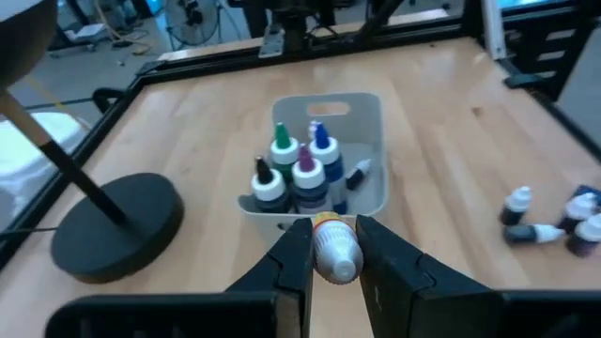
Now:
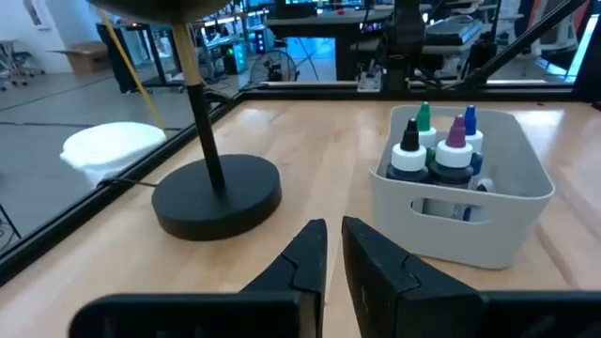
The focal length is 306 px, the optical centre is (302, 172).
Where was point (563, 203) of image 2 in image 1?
[427, 167]
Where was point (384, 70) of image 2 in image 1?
[282, 30]
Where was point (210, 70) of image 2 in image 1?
[120, 17]
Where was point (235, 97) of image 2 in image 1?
[132, 86]
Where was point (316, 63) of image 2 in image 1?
out of view
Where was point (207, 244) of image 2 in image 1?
[116, 284]
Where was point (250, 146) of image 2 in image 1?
[152, 152]
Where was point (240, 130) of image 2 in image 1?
[143, 131]
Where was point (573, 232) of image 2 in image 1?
[430, 201]
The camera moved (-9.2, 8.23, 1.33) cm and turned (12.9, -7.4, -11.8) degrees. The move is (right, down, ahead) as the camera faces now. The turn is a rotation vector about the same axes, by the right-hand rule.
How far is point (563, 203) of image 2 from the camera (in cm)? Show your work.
Same point in image 1: (427, 167)
Lens distortion: small
Corrected for the turn = (427, 167) rotated by (-12.9, 7.4, 11.8) degrees = (472, 271)
Disparity in x = 472 - 563 = -91 px
Pixels from centre = 472 - 302 = 170 px
Depth = (focal length · move right - pixels from centre · move ahead) / disparity = (306 · (-9.2) - 170 · 1.33) / (-91) = (-2815.2 - 226.1) / (-91) = -3041.3 / (-91) = 33.4 cm
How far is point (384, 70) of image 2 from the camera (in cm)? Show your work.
Same point in image 1: (282, 30)
Lens distortion: small
Corrected for the turn = (282, 30) rotated by (-12.9, 7.4, 11.8) degrees = (342, 109)
Disparity in x = 342 - 384 = -42 px
Pixels from centre = 342 - 302 = 40 px
Depth = (focal length · move right - pixels from centre · move ahead) / disparity = (306 · (-9.2) - 40 · 1.33) / (-42) = (-2815.2 - 53.2) / (-42) = -2868.4 / (-42) = 68.3 cm
